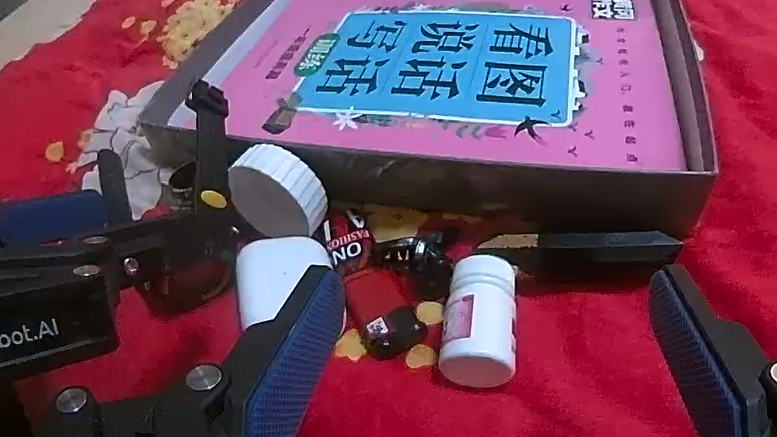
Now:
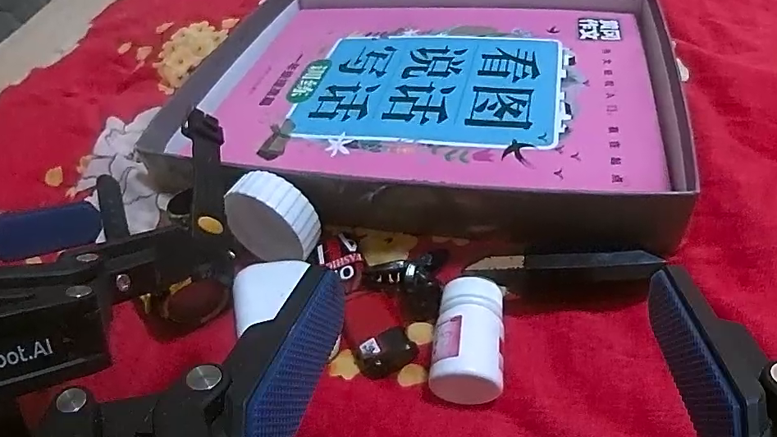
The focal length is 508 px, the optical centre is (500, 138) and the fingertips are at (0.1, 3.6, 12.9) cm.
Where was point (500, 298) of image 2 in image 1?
[512, 277]
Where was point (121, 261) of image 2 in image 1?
[128, 245]
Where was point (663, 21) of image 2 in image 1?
[678, 2]
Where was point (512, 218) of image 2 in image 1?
[525, 196]
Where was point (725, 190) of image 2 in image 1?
[741, 172]
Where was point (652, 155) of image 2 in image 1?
[668, 135]
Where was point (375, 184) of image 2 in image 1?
[384, 159]
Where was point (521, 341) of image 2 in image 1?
[533, 322]
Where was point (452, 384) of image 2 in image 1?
[463, 366]
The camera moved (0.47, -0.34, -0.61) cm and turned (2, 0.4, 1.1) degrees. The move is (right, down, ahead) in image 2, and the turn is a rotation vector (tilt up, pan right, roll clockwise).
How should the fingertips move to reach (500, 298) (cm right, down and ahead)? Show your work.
Same point in image 1: (512, 277)
Lens distortion: too large to triangulate
Depth by eye ≈ 19.8 cm
Right of the camera ≈ 0.0 cm
Down from the camera ≈ 6.4 cm
Offset = (right, down, depth) − fingertips = (0.0, 6.4, 19.8) − (0.1, 3.6, 12.9) = (-0.1, 2.8, 6.9) cm
If I closed now, would that point be between the fingertips? no
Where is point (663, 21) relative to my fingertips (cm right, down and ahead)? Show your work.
Same point in image 1: (678, 2)
Lens distortion: too large to triangulate
Depth by eye ≈ 31.4 cm
Right of the camera ≈ 10.7 cm
Down from the camera ≈ -7.7 cm
Offset = (right, down, depth) − fingertips = (10.7, -7.7, 31.4) − (0.1, 3.6, 12.9) = (10.6, -11.3, 18.5) cm
If I closed now, would that point be between the fingertips? no
